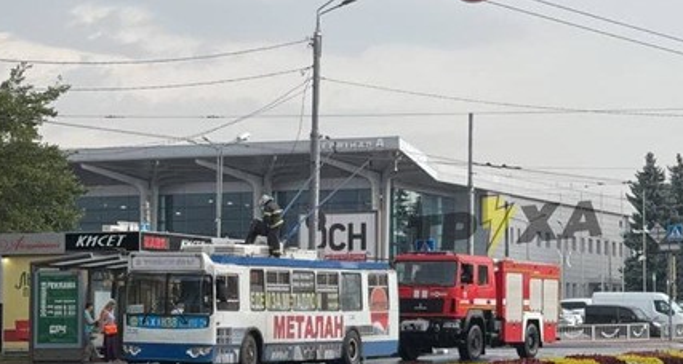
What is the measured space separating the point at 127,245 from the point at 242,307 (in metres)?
5.87

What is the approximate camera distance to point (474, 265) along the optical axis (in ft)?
126

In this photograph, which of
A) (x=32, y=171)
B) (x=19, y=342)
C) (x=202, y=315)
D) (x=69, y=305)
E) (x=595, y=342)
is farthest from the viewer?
(x=595, y=342)

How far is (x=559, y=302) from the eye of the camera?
43856 mm

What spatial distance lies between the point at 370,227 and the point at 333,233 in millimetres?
1277

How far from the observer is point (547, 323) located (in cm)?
4282

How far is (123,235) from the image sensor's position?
1398 inches

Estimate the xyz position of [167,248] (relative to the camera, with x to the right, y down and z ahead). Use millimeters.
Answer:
(-4179, 1592, 36560)

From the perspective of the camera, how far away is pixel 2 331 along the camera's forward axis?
132ft

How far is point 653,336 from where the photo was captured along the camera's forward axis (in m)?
63.9

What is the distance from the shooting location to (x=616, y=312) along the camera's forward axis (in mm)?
66171

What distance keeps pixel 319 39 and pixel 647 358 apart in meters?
13.4

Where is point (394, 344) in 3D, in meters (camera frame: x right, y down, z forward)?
(1.26, 3.88, 36.40)

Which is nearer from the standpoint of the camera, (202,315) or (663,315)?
(202,315)

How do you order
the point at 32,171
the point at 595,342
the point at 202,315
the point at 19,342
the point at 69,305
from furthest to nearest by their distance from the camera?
the point at 595,342, the point at 32,171, the point at 19,342, the point at 69,305, the point at 202,315

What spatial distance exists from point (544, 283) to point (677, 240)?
1062cm

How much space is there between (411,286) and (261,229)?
248 inches

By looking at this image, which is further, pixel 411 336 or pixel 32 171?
pixel 32 171

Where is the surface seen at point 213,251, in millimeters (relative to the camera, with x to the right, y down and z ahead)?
(-2574, 1400, 30669)

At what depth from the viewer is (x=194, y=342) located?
29616mm

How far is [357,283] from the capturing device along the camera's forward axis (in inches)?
1369

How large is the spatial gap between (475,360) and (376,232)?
22.3 feet

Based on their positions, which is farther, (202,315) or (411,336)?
(411,336)
